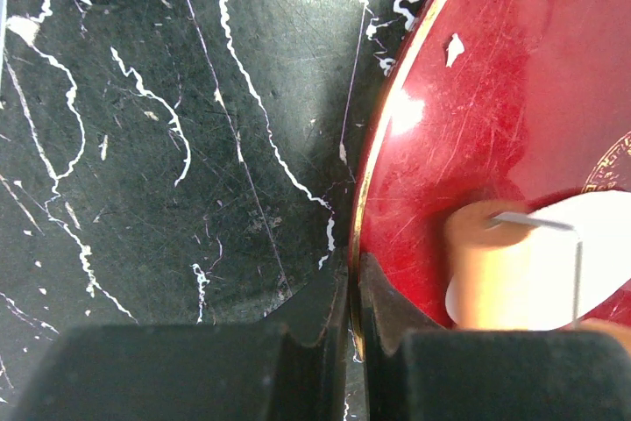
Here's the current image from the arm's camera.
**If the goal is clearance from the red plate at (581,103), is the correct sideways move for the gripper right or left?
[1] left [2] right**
[1] left

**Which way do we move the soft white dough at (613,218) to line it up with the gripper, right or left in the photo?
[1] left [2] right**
[1] left

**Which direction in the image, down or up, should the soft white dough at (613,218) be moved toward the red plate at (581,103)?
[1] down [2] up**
[2] up

